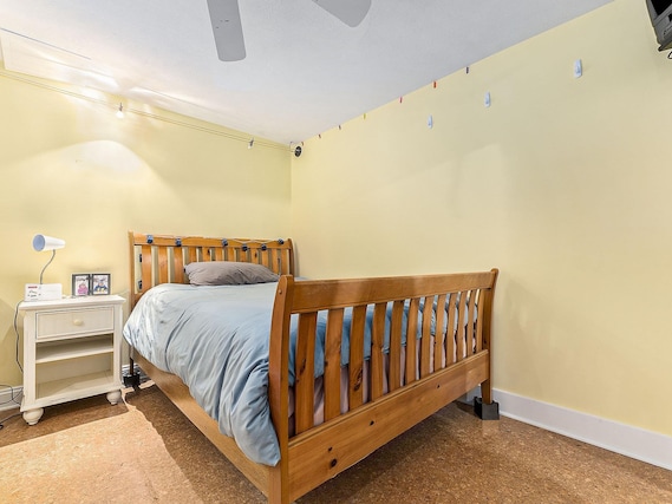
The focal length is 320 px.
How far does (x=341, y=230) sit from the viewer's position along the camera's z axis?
3162mm

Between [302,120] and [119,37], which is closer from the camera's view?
[119,37]

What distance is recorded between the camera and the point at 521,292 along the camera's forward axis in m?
2.00

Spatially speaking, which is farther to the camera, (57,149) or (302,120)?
(302,120)

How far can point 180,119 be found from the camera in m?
2.97

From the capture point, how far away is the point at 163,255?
2.80 m

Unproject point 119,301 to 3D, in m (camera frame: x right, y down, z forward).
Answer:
(-1.53, 0.35, 2.28)

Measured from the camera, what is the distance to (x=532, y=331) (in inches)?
76.9

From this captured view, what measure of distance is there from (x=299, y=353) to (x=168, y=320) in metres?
1.20

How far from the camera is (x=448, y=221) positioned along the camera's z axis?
235 centimetres

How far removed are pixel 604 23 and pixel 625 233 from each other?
114 cm

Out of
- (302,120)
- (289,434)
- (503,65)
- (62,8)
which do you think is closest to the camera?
(289,434)

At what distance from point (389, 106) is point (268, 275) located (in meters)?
1.83

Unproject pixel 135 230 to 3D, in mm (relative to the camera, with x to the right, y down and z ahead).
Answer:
(-1699, -180, 2734)

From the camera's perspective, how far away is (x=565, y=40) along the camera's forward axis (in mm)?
1834

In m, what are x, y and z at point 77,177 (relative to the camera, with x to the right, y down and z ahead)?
(-1.97, -0.57, 2.47)

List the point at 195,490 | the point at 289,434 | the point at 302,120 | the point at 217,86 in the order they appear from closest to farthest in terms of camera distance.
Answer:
1. the point at 289,434
2. the point at 195,490
3. the point at 217,86
4. the point at 302,120

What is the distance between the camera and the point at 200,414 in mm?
1467

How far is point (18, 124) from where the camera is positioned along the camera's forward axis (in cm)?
225

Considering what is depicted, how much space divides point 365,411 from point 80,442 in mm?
1654

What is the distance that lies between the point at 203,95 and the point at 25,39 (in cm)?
103

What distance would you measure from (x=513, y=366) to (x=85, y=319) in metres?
2.82

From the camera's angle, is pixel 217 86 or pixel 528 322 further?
pixel 217 86
